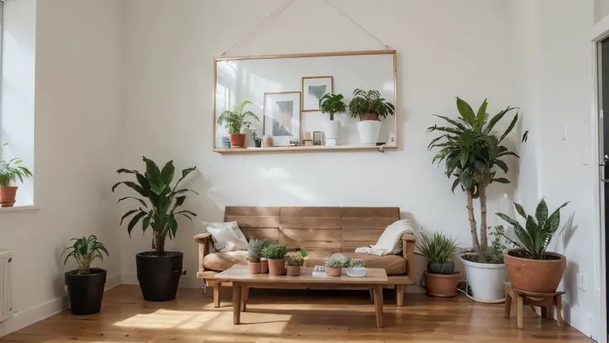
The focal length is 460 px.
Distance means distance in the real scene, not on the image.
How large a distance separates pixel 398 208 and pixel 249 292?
165 centimetres

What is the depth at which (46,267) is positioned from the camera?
12.2 feet

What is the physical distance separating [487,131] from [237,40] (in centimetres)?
269

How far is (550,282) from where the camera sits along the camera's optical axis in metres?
3.20

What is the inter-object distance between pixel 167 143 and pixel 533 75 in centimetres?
362

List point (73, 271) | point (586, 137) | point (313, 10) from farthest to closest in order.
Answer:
1. point (313, 10)
2. point (73, 271)
3. point (586, 137)

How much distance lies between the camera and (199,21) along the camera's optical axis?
493cm

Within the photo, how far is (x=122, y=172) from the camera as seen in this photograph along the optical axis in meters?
4.89

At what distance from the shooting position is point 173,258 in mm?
4246

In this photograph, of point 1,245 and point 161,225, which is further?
point 161,225

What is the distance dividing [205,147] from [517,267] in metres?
3.17

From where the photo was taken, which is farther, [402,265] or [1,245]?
[402,265]

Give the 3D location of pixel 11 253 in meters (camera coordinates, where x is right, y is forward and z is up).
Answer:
(-2.11, 3.30, -0.59)

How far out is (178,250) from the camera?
4.84 metres

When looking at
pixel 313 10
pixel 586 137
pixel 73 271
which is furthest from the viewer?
pixel 313 10

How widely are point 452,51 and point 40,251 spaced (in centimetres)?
413

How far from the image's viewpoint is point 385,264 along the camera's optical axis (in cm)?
386

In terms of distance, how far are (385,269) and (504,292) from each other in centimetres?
118

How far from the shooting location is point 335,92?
465 centimetres

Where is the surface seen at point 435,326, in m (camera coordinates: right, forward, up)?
(0.96, 3.35, -1.14)

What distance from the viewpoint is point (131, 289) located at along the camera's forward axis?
4613 millimetres

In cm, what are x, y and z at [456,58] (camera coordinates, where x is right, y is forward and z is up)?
(152, 457, 113)

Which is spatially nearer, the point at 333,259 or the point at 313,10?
the point at 333,259
